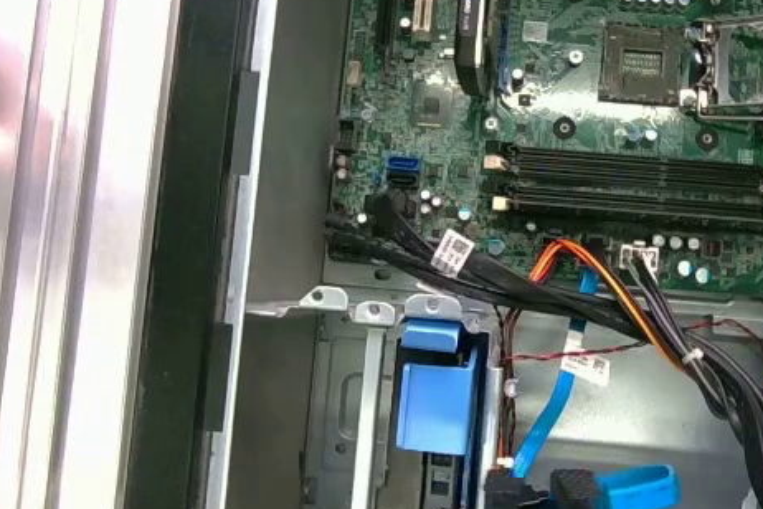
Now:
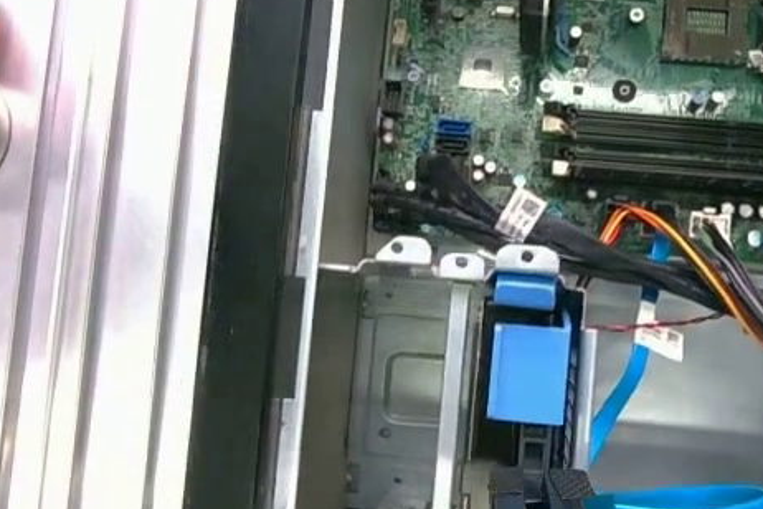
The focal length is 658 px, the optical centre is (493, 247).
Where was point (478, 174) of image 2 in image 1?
[425, 208]
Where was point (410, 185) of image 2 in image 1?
[362, 218]
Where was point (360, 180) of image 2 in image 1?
[315, 214]
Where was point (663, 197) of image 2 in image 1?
[597, 230]
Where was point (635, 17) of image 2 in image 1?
[574, 59]
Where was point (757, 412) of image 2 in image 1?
[690, 430]
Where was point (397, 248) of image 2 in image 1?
[317, 296]
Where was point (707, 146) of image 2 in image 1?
[641, 181]
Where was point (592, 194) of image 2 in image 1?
[531, 226]
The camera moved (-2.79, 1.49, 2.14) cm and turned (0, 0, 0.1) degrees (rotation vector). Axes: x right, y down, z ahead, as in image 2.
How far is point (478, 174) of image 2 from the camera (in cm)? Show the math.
Match in image 1: (425, 208)
Lens distortion: small
Without the rotation = (425, 208) rotated by (0, 0, -0.1) degrees = (425, 208)
Shift in x = 425 - 478 = -53 px
Pixels from centre = 425 - 493 = -68 px
Depth = (focal length * move right - pixels from centre * move ahead) / shift = (658 * (-2.79) - (-68) * 2.14) / (-53) = (-1835.82 - (-145.52)) / (-53) = -1690.3 / (-53) = 31.9 cm
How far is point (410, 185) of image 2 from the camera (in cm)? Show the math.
Match in image 1: (362, 218)
Lens distortion: small
Without the rotation = (362, 218) rotated by (0, 0, -0.1) degrees = (362, 218)
Shift in x = 362 - 410 = -48 px
Pixels from centre = 362 - 493 = -131 px
Depth = (focal length * move right - pixels from centre * move ahead) / shift = (658 * (-2.79) - (-131) * 2.14) / (-48) = (-1835.82 - (-280.34)) / (-48) = -1555.48 / (-48) = 32.4 cm
